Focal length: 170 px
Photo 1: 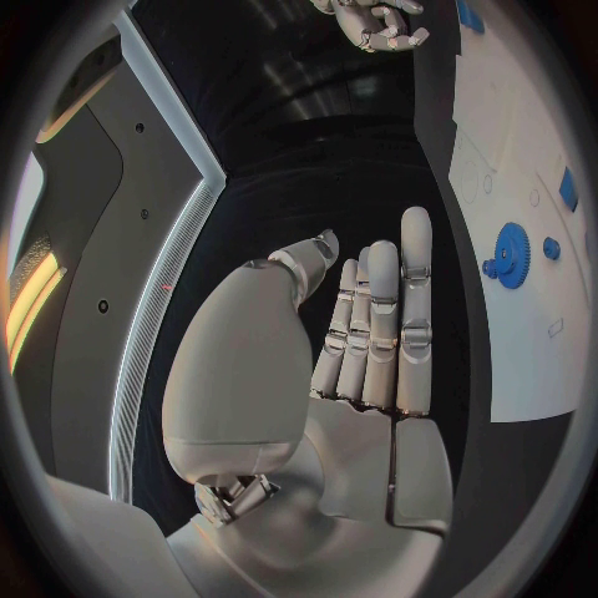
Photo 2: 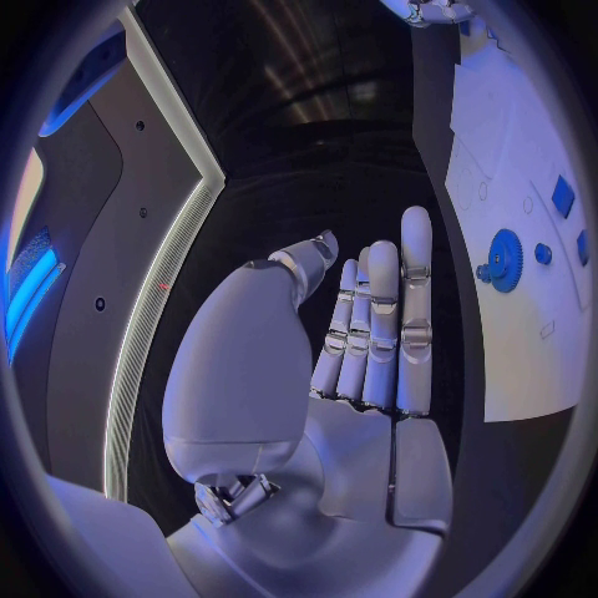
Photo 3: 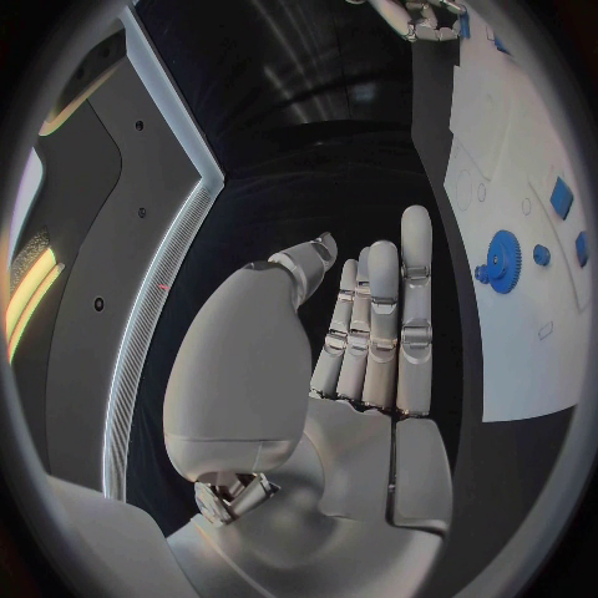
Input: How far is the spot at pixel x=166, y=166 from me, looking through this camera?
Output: 121.7 cm.
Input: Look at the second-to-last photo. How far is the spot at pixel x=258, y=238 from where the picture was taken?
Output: 101.7 cm.
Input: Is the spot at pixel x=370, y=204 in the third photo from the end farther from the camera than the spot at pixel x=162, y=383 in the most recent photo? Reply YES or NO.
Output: NO.
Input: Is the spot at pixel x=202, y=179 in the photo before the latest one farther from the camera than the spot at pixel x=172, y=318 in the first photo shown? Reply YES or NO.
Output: YES.
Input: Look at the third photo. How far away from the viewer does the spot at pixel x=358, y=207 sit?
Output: 82.3 cm.
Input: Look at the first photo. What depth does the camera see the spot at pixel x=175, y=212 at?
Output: 131.1 cm.
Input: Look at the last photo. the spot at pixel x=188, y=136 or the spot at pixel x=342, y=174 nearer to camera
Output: The spot at pixel x=342, y=174.
